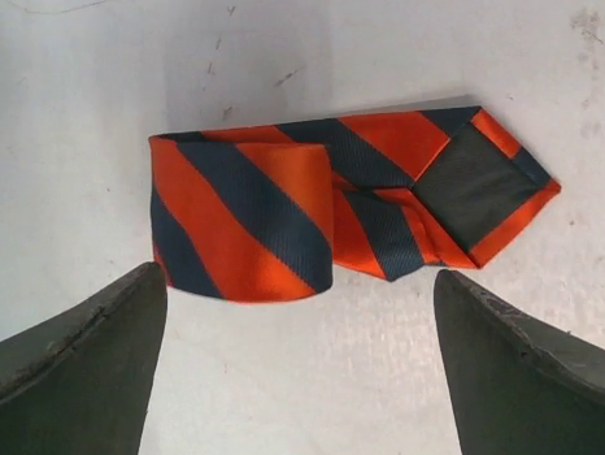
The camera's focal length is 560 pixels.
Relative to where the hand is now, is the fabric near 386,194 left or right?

Going by the photo, right.

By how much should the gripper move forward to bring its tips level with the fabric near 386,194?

Around 3.1 inches to go.

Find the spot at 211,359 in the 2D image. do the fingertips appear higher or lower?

In the 2D image, the fingertips appear higher than the spot at 211,359.

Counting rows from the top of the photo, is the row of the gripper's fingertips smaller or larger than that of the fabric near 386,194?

The row number is larger for the gripper's fingertips.

